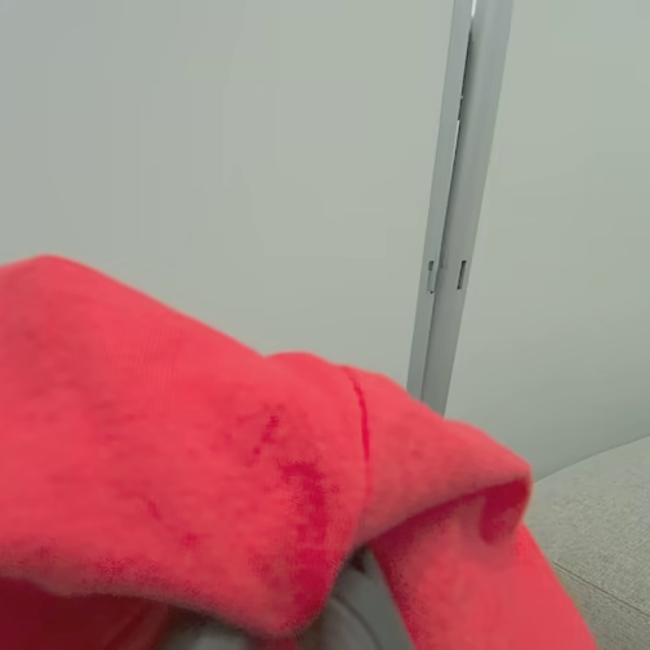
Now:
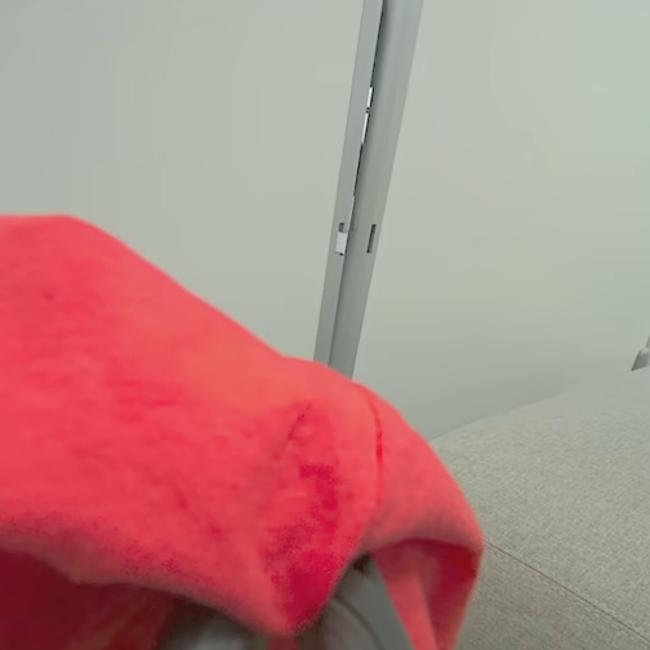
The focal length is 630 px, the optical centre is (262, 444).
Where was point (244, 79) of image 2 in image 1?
[333, 128]
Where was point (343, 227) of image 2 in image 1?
[433, 265]
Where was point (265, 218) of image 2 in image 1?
[355, 262]
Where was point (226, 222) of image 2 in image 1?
[317, 268]
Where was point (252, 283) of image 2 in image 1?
[342, 326]
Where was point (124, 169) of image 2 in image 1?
[219, 224]
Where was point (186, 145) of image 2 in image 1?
[278, 196]
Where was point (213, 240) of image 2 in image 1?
[304, 287]
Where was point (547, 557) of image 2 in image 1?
out of view
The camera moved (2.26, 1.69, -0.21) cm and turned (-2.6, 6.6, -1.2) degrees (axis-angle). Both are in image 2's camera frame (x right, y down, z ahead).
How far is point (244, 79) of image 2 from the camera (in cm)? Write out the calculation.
Match in image 1: (333, 128)
Lens distortion: small
Corrected for the turn = (333, 128) rotated by (2.6, -6.6, 1.2) degrees = (268, 95)
Shift in x = 268 - 244 = 24 px
Pixels from centre = 268 - 262 = 6 px
Depth = (focal length * move right - pixels from centre * move ahead) / shift = (630 * 2.26 - 6 * (-0.21)) / 24 = (1423.8 - (-1.26)) / 24 = 1425.06 / 24 = 59.4 cm
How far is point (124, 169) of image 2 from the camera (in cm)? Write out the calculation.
Match in image 1: (219, 224)
Lens distortion: small
Corrected for the turn = (219, 224) rotated by (2.6, -6.6, 1.2) degrees = (149, 186)
Shift in x = 149 - 124 = 25 px
Pixels from centre = 149 - 262 = -113 px
Depth = (focal length * move right - pixels from centre * move ahead) / shift = (630 * 2.26 - (-113) * (-0.21)) / 25 = (1423.8 - 23.73) / 25 = 1400.07 / 25 = 56.0 cm
